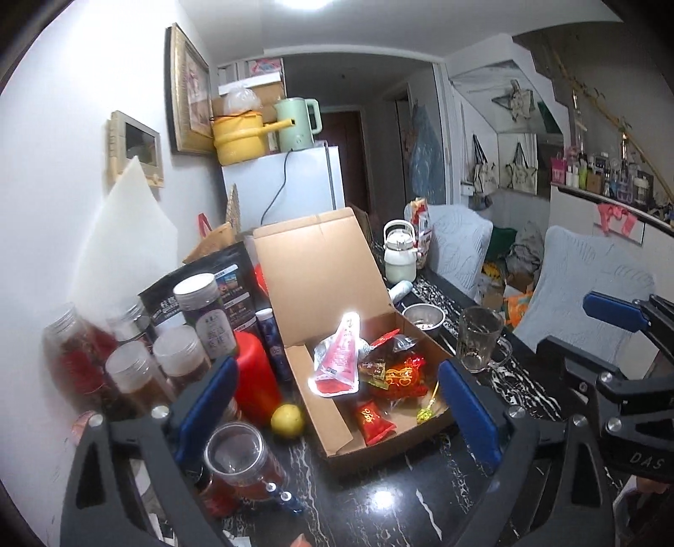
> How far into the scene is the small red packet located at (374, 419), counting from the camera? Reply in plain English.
Close to 35.6 centimeters.
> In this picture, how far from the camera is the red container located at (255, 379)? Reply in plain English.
Estimated at 35.2 centimeters.
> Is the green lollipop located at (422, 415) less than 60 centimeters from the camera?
yes
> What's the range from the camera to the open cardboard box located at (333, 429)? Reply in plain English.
I'd say 28.8 centimeters.
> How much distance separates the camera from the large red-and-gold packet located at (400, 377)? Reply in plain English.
Maybe 38.8 centimeters.
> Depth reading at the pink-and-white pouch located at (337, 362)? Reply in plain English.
38.0 centimeters.
